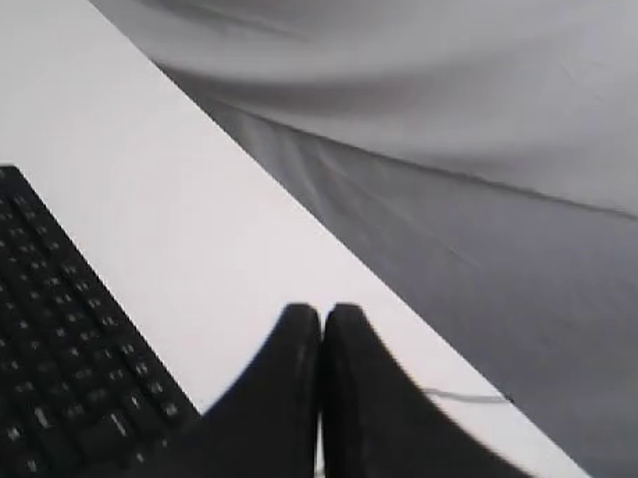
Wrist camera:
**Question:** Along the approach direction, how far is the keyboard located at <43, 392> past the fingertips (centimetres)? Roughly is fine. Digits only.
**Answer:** 26

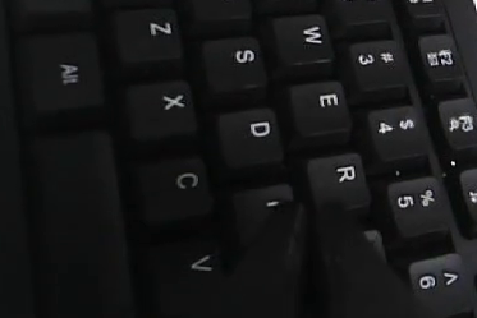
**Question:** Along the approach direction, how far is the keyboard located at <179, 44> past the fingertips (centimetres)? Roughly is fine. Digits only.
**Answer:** 5

